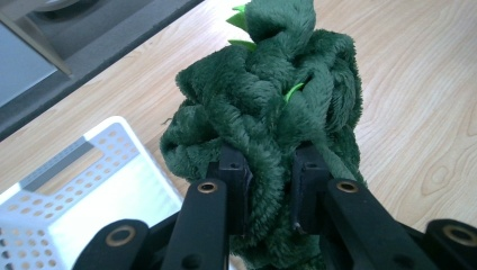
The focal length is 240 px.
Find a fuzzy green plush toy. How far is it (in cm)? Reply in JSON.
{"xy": [270, 90], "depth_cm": 8.1}
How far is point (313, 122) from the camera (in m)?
0.09
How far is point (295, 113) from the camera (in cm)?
8.5
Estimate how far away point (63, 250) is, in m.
0.29
